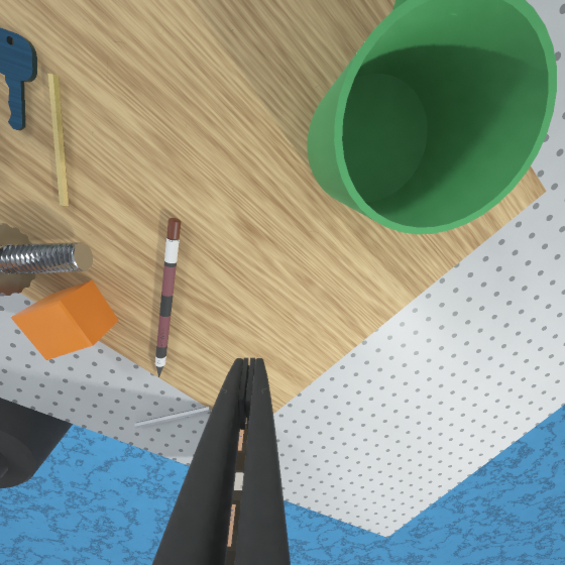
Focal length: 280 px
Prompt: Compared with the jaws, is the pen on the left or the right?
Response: left

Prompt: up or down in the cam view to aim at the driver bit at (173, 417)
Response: down

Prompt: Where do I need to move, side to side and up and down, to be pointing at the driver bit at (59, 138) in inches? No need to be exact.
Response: left by 5, then up by 4

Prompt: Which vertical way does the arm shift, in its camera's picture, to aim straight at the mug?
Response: up

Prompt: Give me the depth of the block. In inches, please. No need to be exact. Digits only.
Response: 7

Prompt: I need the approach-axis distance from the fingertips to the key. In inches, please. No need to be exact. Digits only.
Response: 4

